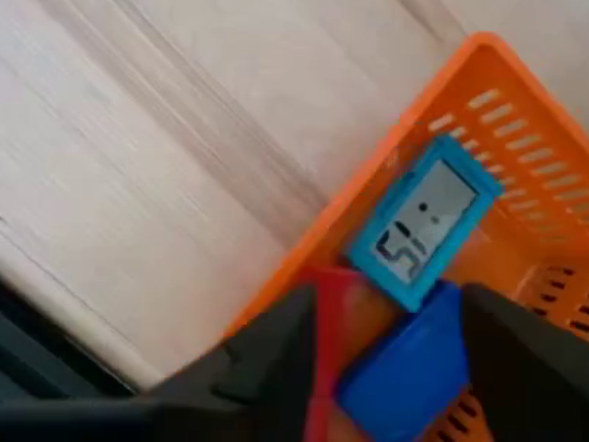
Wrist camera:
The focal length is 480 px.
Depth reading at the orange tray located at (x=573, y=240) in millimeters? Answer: 178 mm.
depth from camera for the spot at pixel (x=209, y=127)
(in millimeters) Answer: Roughly 177 mm.
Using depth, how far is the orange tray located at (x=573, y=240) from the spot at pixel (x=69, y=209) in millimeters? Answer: Best guess: 187 mm.
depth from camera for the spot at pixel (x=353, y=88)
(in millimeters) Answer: Somewhere near 186 mm.
